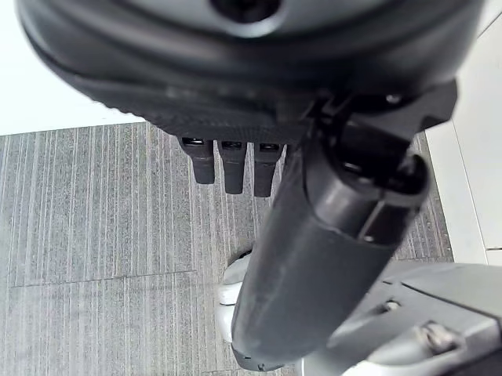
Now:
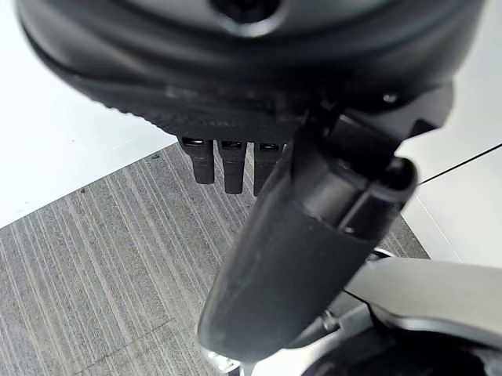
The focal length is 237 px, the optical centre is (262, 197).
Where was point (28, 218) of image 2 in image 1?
[108, 128]
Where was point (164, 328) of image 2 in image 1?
[184, 275]
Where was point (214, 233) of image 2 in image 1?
[262, 209]
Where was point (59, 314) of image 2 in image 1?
[101, 222]
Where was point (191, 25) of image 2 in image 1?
on the gripper
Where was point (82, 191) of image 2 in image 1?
hidden
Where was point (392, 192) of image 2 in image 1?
on the gripper
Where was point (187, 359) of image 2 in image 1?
[192, 313]
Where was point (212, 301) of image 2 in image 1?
moved
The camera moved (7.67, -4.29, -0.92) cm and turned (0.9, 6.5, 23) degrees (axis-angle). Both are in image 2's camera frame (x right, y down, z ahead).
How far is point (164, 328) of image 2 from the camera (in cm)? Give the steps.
Match in image 1: (184, 275)
Lens distortion: small
With the camera's turn undone = (184, 275) rotated by (-0.9, -6.5, -23) degrees = (193, 313)
Parallax in x = 193 − 164 = 29 px
Pixels from centre = 193 − 262 = -69 px
Depth = (focal length × move right − pixels from centre × move ahead) ÷ parallax = (237 × 7.67 − (-69) × (-0.92)) ÷ 29 = (1817.79 − 63.48) ÷ 29 = 1754.31 ÷ 29 = 60.5 cm
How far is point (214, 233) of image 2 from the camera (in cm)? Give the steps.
Match in image 1: (262, 209)
Lens distortion: small
With the camera's turn undone = (262, 209) rotated by (-0.9, -6.5, -23) degrees = (241, 217)
Parallax in x = 241 − 214 = 27 px
Pixels from centre = 241 − 262 = -21 px
Depth = (focal length × move right − pixels from centre × move ahead) ÷ parallax = (237 × 7.67 − (-21) × (-0.92)) ÷ 27 = (1817.79 − 19.32) ÷ 27 = 1798.47 ÷ 27 = 66.6 cm
